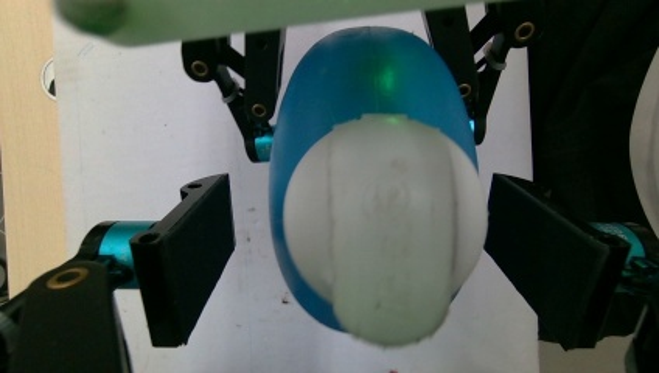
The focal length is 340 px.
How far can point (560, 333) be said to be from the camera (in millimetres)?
75

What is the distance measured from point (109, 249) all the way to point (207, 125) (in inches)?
12.04

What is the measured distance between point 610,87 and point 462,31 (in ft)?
0.999

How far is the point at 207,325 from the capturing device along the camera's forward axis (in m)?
0.364

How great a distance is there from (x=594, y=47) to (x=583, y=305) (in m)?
0.354

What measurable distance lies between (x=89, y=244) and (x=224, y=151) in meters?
0.292

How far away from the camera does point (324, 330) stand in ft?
1.164

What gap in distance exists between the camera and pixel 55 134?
389mm

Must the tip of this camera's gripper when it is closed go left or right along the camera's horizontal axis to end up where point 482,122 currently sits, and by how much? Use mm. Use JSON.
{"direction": "right", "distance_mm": 53}

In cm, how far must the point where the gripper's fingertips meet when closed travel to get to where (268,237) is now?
25.9

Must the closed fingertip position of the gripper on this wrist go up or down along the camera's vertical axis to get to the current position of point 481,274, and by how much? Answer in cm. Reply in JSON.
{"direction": "down", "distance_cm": 8.2}

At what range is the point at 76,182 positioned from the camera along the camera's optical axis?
0.371 metres

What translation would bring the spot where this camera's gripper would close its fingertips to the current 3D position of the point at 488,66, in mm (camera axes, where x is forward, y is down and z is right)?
(10, -52, 49)

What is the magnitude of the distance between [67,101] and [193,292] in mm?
405

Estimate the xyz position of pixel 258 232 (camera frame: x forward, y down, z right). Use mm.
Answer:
(358, 48, -75)

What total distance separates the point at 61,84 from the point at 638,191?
60.0cm

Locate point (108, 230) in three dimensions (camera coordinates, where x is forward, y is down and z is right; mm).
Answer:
(79, 10, -52)

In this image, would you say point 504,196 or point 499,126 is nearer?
point 504,196

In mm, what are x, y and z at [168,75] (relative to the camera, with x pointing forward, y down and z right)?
(361, -120, -173)

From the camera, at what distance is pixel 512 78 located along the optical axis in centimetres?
33.7

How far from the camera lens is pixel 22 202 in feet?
1.290

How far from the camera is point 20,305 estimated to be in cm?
6.1

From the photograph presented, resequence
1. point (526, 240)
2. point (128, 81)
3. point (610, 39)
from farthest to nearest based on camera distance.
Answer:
1. point (128, 81)
2. point (610, 39)
3. point (526, 240)

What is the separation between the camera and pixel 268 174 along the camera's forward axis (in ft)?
1.169

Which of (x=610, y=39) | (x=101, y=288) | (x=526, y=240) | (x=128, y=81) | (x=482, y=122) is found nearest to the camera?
(x=101, y=288)

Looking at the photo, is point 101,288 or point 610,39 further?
point 610,39

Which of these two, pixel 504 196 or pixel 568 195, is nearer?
pixel 504 196
